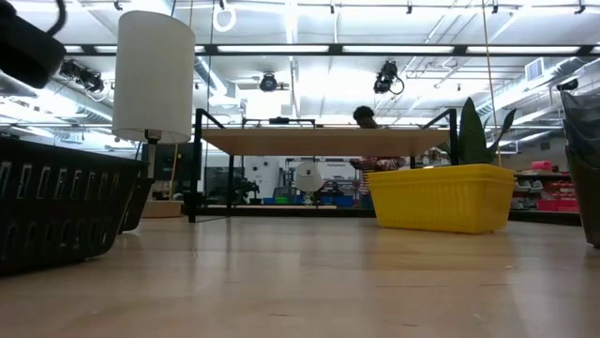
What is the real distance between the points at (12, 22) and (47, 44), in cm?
2.7
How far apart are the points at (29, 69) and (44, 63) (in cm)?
2.4
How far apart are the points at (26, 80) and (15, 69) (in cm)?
1.3
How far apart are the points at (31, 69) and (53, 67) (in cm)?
1.9
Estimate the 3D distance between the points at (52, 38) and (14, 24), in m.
0.026
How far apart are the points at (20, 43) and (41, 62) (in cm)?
1.9
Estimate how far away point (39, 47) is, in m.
0.272
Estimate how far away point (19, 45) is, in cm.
26.0
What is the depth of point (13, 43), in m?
0.258
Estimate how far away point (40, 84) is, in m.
0.294
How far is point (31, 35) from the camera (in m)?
0.269
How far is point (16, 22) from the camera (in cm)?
26.4
